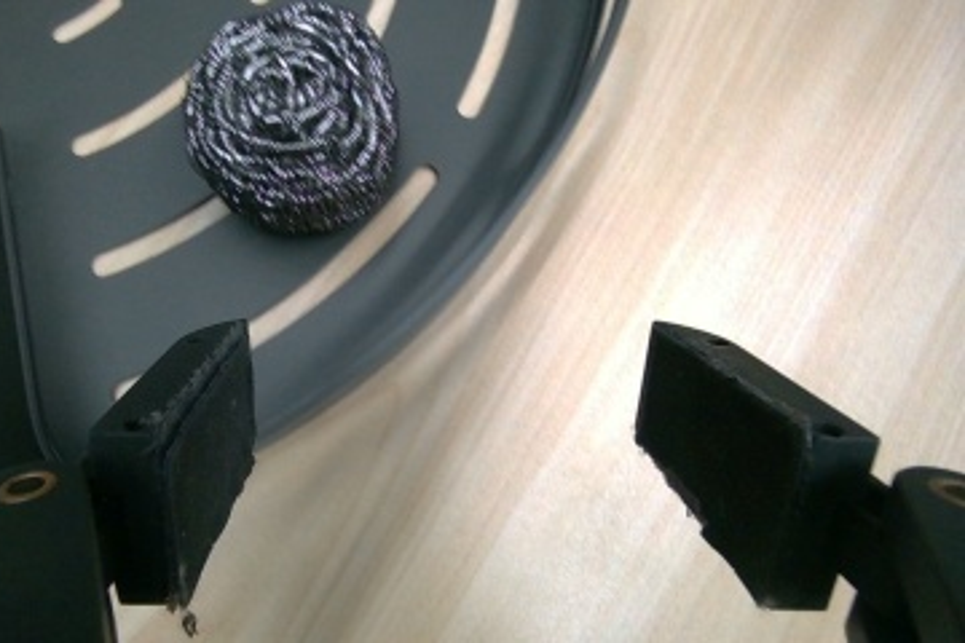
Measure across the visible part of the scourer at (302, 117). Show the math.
Real size: about 5.4 cm
Edges: (186, 117), (398, 117)
Size in pixels = 398 - 186 = 212 px
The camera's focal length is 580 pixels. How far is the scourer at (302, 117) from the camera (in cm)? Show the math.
Distance from the camera = focal length * real size / size in pixels = 580 * 5.4 / 212 = 14.8 cm
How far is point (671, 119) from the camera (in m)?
0.191
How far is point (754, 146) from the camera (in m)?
0.190
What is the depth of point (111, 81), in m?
0.188
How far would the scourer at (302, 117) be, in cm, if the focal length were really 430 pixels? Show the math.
Distance from the camera = focal length * real size / size in pixels = 430 * 5.4 / 212 = 11.0 cm
